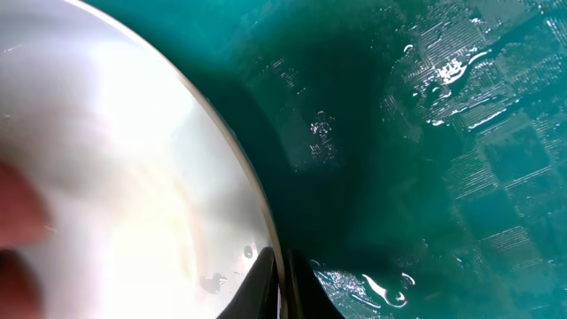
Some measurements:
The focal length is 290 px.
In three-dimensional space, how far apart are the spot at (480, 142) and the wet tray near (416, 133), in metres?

Estimated: 0.016 metres.

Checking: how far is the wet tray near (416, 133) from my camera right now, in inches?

The depth is 3.1 inches.

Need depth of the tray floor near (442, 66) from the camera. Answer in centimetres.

That's 7.3 centimetres.

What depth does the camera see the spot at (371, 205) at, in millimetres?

Roughly 86 millimetres from the viewpoint.

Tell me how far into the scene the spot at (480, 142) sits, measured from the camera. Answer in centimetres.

The depth is 7.5 centimetres.

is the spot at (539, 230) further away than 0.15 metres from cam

No.

